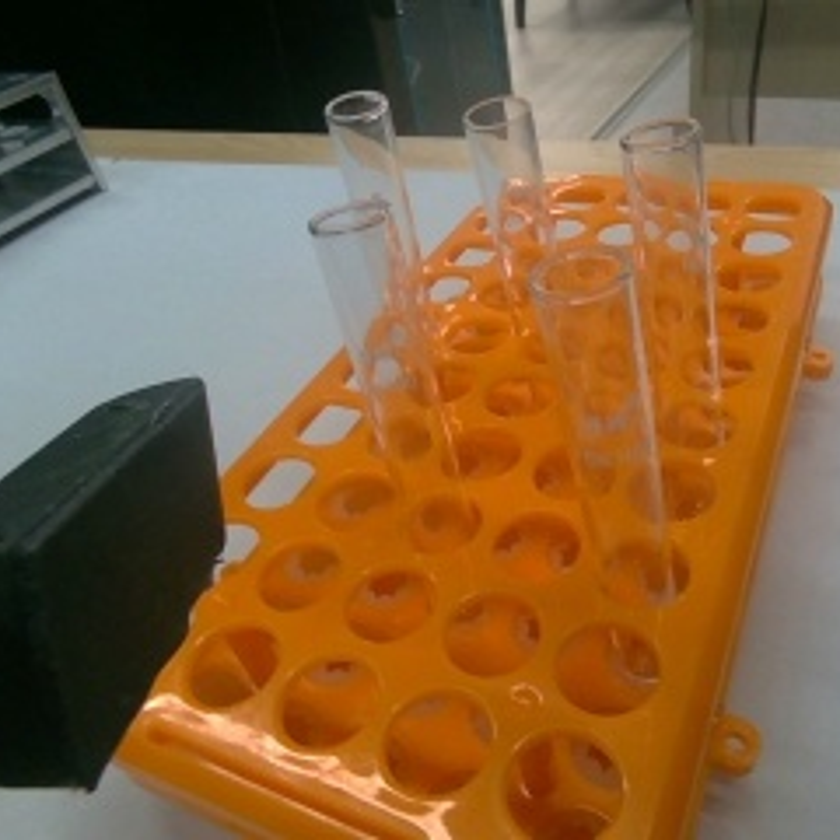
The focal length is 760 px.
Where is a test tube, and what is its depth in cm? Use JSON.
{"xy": [582, 295], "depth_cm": 12.2}
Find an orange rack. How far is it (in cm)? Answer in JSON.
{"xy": [414, 691], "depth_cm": 13.7}
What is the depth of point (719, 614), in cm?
14.1
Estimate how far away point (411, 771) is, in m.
0.13
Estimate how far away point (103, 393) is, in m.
0.31
